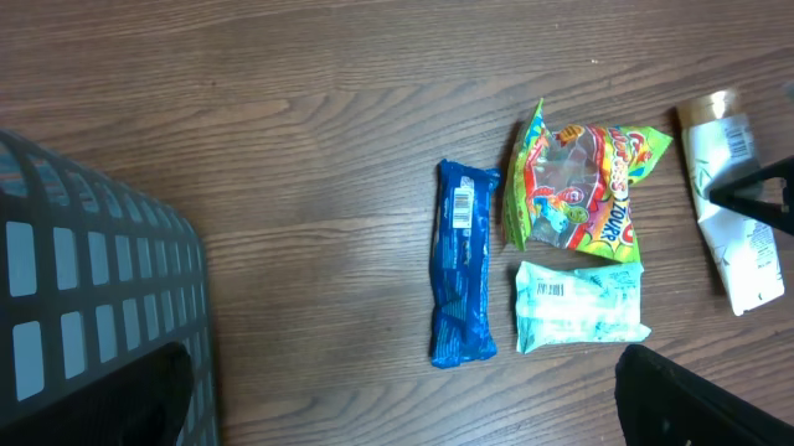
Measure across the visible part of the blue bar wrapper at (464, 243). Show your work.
Actual size ~ 17.6 cm
Opposite edges: (463, 361), (466, 167)
Size in pixels = sqrt((466 - 463)**2 + (361 - 167)**2) = 194 px
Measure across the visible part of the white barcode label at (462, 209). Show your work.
Actual size ~ 3.7 cm
Opposite edges: (461, 228), (464, 188)
Size in pixels = sqrt((464 - 461)**2 + (228 - 188)**2) = 40 px
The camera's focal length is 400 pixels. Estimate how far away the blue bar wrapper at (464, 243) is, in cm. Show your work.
Distance from the camera = focal length * actual size / size in pixels = 400 * 17.6 / 194 = 36.3 cm
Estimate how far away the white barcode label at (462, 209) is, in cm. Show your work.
Distance from the camera = focal length * actual size / size in pixels = 400 * 3.7 / 40 = 37.0 cm
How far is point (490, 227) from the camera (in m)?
0.393
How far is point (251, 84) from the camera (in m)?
0.387
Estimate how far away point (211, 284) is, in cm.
37.4
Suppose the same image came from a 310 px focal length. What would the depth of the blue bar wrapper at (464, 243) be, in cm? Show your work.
Distance from the camera = focal length * actual size / size in pixels = 310 * 17.6 / 194 = 28.1 cm
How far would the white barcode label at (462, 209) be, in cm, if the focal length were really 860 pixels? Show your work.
Distance from the camera = focal length * actual size / size in pixels = 860 * 3.7 / 40 = 79.5 cm
